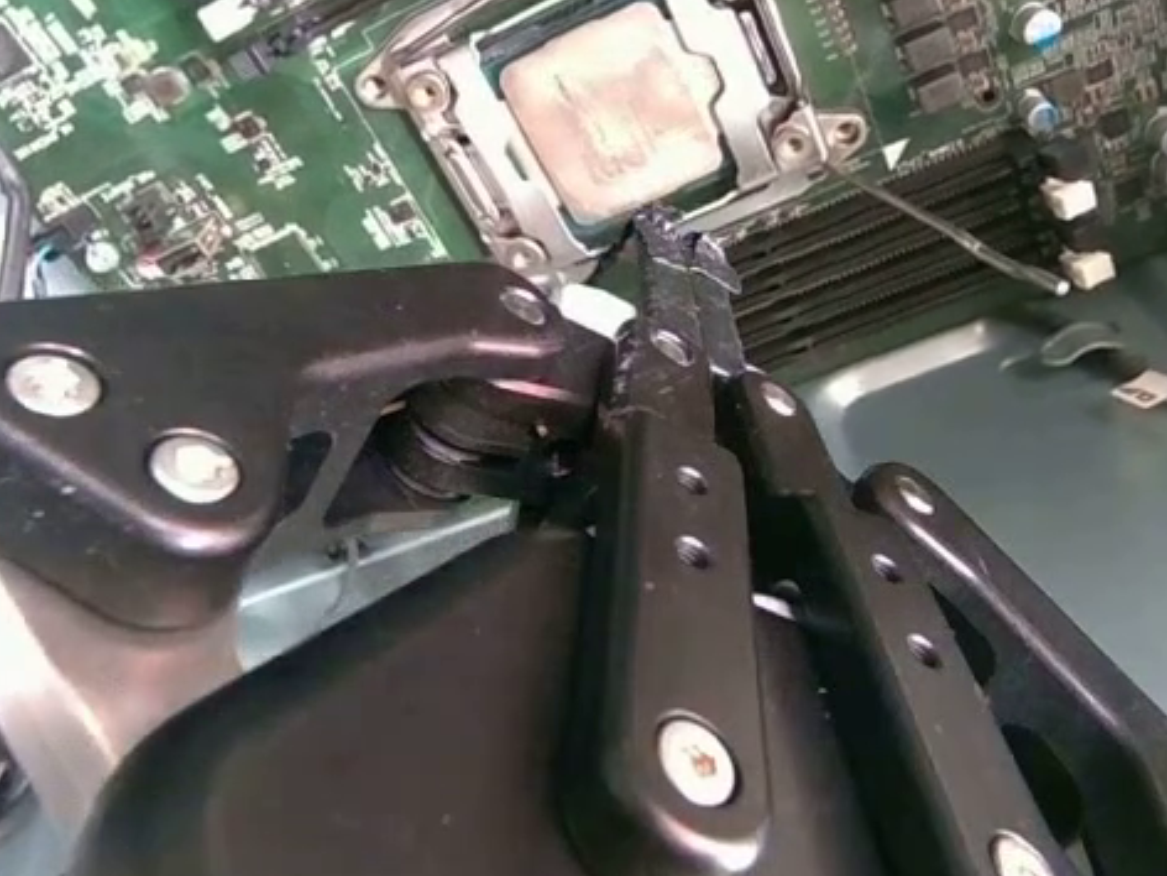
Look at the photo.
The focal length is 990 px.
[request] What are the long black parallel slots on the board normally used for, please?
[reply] Holding computer memory modules.
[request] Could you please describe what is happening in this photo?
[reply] A black mechanical gripper with silver screws reaches in over a computer circuit board. Its narrow, dark-wrapped tips are near a square processor held in a metal frame. Dark slots and many small electronic components surround the frame.
[request] How wide is the chip at pixel column 611, row 117, so I know how far to open the claw? I need it in centimeters.
[reply] 4.4 centimeters
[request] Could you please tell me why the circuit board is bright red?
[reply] The circuit board is actually green, not red.
[request] Quick check: how far is the thin metal locking lever at pixel column 980, row 248 from the chip at pixel column 611, row 117? I need it in centimeters.
[reply] 9.6 centimeters
